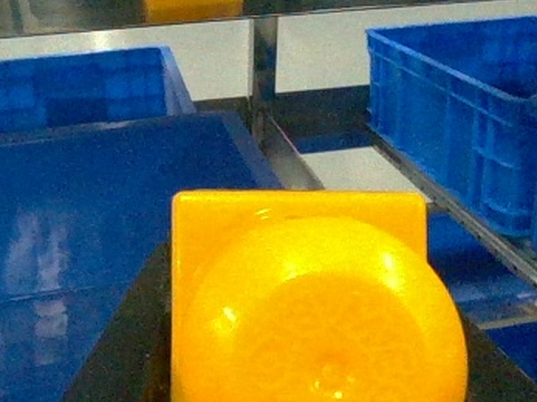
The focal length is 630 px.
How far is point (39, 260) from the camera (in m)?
0.598
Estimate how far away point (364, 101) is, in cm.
105.2
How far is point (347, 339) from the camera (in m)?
0.061
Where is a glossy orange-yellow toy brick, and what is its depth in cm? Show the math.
Pixel: (304, 337)
Edges: (172, 350), (466, 350)
Size in pixels = 466 − 172 = 294 px
Physical size ≈ 3.0 cm
Depth = focal length × physical size ÷ size in pixels = 630 × 3.0 ÷ 294 = 6.4 cm
